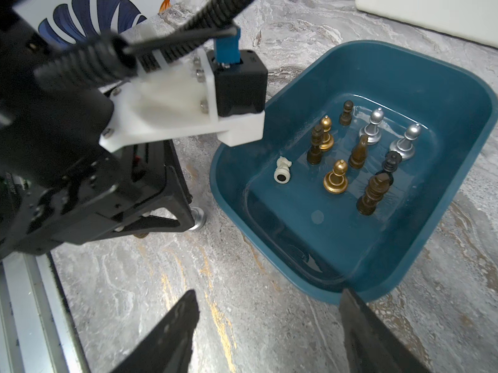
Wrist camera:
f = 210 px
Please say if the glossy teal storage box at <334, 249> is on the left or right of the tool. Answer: right
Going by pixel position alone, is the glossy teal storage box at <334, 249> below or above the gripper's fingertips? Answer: above
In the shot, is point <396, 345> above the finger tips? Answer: no
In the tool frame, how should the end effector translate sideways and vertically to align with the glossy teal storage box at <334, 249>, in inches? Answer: 2.3 to the right / 2.0 down
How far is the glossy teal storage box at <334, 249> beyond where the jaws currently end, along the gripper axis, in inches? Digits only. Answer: 3.4
